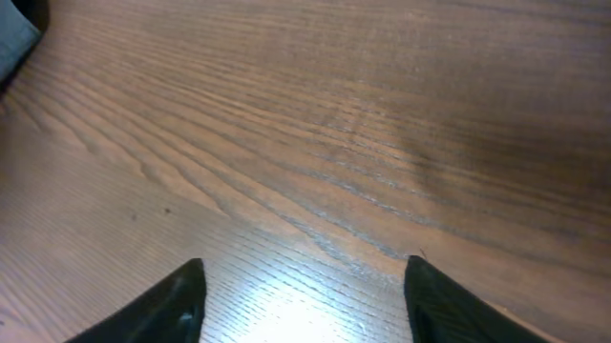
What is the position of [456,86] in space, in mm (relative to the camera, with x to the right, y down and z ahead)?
(102, -56, 203)

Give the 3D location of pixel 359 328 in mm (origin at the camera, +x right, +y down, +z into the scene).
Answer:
(37, 103, 200)

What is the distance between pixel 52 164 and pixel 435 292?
1.295ft

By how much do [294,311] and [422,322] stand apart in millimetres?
154

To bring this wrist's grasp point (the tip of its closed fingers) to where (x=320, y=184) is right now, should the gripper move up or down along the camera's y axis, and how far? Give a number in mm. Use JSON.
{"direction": "up", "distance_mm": 25}

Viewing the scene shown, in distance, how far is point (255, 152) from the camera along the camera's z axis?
24.7cm

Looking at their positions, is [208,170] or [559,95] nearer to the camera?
[559,95]

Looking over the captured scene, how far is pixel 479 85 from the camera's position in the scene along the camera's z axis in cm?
19.9

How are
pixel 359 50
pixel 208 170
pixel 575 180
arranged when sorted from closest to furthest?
pixel 575 180
pixel 359 50
pixel 208 170

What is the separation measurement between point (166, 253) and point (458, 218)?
0.742 feet

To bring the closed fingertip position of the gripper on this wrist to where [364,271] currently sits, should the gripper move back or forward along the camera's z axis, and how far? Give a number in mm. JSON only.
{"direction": "forward", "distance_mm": 110}

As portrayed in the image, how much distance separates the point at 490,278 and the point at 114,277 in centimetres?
29.7

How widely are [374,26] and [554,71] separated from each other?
4.65 inches

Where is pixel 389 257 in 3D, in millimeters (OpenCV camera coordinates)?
(56, 57, 200)

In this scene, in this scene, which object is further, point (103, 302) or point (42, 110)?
point (42, 110)

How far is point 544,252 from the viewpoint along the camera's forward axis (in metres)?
0.173

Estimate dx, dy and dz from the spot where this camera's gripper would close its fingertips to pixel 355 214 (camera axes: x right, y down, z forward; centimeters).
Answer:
(3.6, -0.4, 11.8)

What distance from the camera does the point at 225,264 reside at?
9.44 inches

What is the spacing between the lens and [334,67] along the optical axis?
0.235 m

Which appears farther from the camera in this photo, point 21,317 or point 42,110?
point 42,110

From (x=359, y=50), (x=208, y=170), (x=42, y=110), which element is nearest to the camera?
(x=359, y=50)

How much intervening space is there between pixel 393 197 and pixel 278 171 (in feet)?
0.285

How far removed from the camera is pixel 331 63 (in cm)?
23.6

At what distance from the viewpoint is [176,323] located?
79 millimetres

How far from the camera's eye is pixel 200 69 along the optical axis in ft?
0.918

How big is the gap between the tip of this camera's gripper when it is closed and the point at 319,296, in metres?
0.128

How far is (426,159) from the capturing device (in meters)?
0.203
